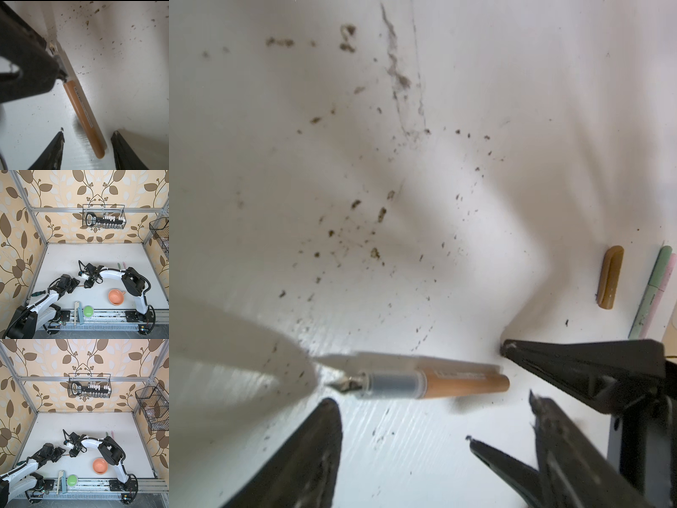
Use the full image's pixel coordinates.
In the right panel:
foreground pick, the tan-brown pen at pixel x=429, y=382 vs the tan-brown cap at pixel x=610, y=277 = The tan-brown pen.
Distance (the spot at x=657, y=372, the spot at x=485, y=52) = 155 mm.
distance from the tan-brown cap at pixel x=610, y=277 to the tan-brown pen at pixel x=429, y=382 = 216 mm.
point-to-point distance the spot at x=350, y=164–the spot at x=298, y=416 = 83 mm.
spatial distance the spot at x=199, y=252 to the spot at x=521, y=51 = 141 mm.
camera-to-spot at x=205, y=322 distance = 79 mm.
